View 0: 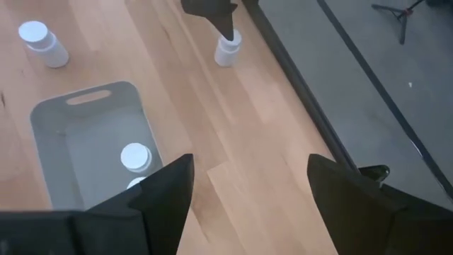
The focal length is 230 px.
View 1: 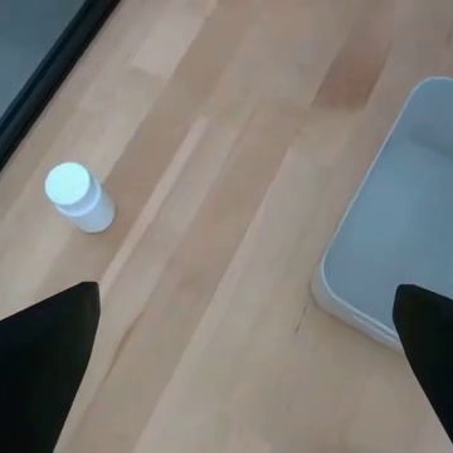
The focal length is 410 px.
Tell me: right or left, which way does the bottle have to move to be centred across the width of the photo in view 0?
right
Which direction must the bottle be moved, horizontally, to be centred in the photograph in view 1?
right
